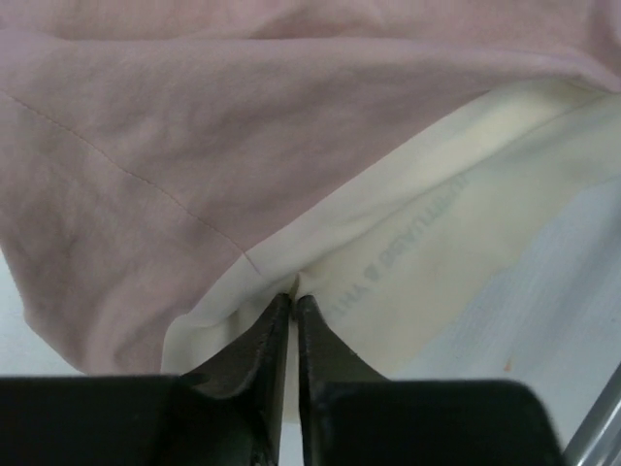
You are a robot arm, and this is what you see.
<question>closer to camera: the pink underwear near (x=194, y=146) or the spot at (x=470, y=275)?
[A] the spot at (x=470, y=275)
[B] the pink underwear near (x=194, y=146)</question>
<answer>[B]</answer>
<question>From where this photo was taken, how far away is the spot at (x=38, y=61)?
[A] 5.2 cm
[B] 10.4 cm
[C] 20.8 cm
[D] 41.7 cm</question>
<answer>[B]</answer>
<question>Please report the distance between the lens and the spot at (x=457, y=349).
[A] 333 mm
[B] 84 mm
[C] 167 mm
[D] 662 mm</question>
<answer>[C]</answer>
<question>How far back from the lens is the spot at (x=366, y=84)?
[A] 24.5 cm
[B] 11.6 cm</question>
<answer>[B]</answer>
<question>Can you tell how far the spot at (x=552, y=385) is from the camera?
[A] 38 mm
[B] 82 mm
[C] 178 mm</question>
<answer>[C]</answer>
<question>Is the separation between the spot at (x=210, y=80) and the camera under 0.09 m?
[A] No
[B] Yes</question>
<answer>[A]</answer>
